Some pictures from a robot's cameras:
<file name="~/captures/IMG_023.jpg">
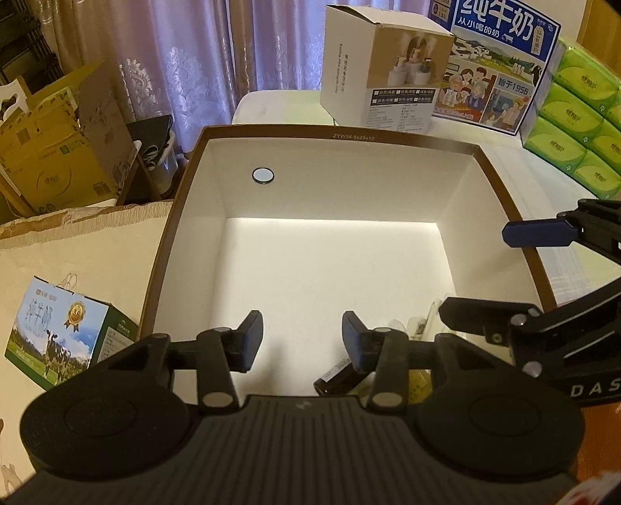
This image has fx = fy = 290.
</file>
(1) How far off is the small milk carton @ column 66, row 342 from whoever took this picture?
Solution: 14.1 inches
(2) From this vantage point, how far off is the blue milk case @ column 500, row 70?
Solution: 13.7 inches
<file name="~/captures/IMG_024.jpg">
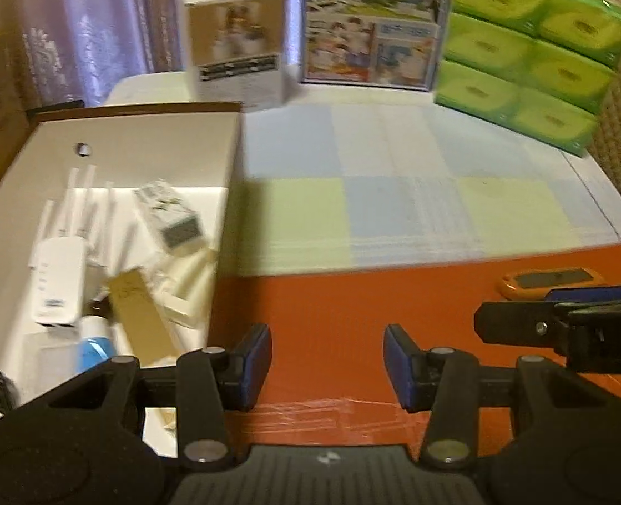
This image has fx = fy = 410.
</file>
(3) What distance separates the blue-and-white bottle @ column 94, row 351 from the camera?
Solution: 12.3 inches
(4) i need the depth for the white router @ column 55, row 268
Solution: 13.3 inches
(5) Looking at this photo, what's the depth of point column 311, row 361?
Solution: 13.8 inches
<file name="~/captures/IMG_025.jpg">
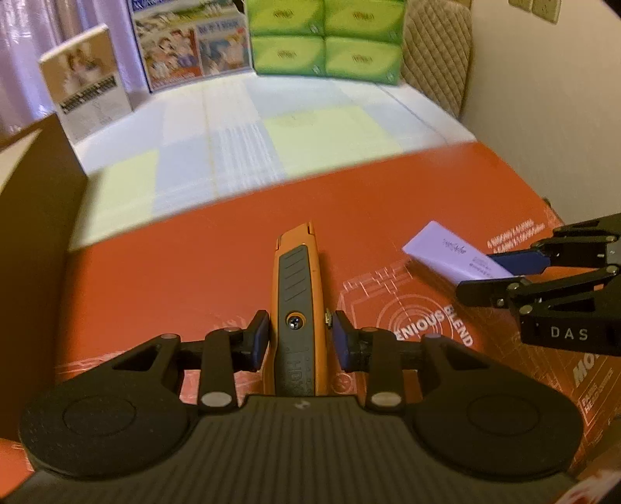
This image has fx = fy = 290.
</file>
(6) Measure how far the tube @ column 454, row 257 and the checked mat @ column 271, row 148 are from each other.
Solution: 9.4 inches
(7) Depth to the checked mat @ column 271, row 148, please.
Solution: 13.1 inches
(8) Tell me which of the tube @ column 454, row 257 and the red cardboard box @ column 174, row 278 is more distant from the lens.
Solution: the red cardboard box
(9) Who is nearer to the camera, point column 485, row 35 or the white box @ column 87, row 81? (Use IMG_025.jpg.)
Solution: the white box @ column 87, row 81
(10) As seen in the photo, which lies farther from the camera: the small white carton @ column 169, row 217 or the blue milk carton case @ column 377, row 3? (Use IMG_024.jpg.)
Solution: the blue milk carton case
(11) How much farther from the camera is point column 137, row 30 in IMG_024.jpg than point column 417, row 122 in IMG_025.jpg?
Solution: 36.6 inches
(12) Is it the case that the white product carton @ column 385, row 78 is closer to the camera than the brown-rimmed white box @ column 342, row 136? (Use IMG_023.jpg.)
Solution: no
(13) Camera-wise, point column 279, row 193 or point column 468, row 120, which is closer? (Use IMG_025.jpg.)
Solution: point column 279, row 193
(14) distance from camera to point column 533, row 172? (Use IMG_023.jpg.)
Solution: 15.4 inches
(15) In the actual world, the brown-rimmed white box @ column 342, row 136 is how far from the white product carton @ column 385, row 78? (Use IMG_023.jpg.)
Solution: 6.4 inches
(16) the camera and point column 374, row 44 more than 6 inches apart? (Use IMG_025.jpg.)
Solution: yes
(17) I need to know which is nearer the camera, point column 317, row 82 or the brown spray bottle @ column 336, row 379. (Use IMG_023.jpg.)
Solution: the brown spray bottle @ column 336, row 379
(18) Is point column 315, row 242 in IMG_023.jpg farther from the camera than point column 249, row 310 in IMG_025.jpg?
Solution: yes
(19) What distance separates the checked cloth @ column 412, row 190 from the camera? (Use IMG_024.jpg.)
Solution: 19.4 inches
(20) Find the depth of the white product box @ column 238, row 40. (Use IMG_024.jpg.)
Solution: 19.3 inches
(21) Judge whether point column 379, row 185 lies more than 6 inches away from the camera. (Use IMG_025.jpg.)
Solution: yes
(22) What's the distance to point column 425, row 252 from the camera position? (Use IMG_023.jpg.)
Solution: 11.5 inches
